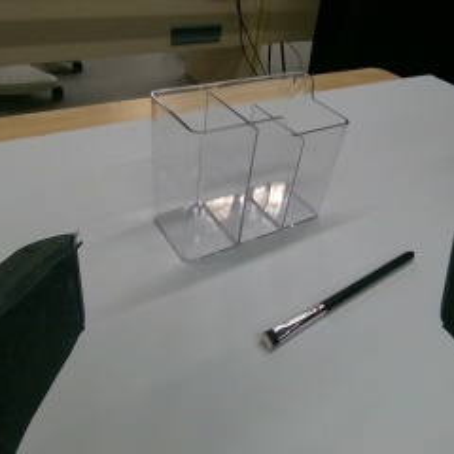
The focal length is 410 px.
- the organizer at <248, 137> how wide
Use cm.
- 13.3 centimetres
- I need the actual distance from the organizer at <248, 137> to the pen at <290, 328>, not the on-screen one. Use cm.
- 11.7 centimetres
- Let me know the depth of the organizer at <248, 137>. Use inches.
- 9.5 inches
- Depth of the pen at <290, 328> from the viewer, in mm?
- 247 millimetres
